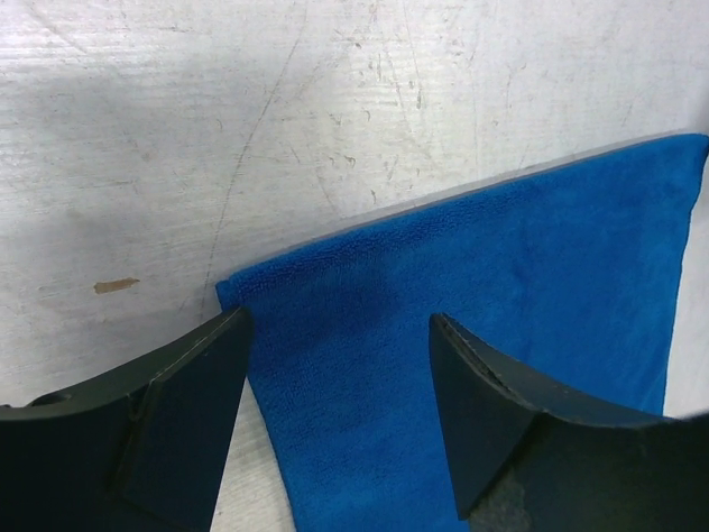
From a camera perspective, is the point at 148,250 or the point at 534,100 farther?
the point at 534,100

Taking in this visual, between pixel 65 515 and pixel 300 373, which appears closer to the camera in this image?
pixel 65 515

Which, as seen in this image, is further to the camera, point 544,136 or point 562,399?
point 544,136

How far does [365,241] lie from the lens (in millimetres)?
174

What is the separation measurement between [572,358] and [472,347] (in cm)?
19.1

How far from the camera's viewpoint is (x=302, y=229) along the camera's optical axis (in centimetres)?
16.3

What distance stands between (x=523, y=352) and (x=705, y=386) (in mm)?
293

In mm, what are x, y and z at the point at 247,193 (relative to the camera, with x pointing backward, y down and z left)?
(-149, -24, 36)

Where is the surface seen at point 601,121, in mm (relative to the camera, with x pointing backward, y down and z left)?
(-236, -77, -133)

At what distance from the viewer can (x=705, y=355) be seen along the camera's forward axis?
387 mm

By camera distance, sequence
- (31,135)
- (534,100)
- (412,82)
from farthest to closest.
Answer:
(534,100)
(412,82)
(31,135)

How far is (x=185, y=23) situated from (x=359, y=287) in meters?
0.107

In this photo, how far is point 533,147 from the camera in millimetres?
214

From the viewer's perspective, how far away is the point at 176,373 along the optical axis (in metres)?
0.089

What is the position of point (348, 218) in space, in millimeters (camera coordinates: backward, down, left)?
(-172, -18, 2)

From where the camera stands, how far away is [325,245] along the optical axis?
0.167 metres

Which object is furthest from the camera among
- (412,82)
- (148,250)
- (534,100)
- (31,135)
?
(534,100)

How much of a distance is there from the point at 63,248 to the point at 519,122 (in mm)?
190

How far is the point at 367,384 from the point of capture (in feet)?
0.618

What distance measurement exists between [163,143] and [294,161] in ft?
0.141

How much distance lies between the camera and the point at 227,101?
0.456 feet

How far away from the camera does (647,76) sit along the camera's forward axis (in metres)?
0.247

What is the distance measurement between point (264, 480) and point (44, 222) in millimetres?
127
